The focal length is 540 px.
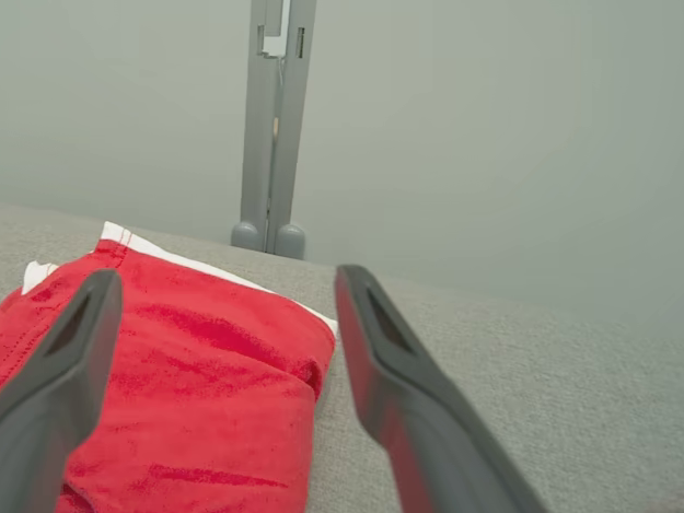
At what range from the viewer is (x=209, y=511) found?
18.3 centimetres

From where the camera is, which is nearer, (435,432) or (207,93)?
(435,432)

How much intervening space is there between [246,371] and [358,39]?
20.13 inches

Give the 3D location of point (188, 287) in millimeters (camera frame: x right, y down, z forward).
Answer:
(-80, 17, 278)

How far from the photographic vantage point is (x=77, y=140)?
725mm

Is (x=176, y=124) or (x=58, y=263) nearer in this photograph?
(x=58, y=263)

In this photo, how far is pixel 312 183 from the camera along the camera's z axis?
28.97 inches

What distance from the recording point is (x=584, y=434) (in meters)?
0.31

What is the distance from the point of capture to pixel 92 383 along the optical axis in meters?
0.08

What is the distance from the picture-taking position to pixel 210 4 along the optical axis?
2.062 feet

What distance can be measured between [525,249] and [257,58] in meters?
0.41

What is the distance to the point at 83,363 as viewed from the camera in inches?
3.05

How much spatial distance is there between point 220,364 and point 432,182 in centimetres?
52.2

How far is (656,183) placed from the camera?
68.7 centimetres

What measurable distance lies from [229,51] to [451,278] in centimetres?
41.3

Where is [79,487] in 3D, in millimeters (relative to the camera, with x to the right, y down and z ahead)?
(-90, 81, 173)

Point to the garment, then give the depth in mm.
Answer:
(199, 440), 203 mm

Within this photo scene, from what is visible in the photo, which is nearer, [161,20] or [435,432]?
[435,432]
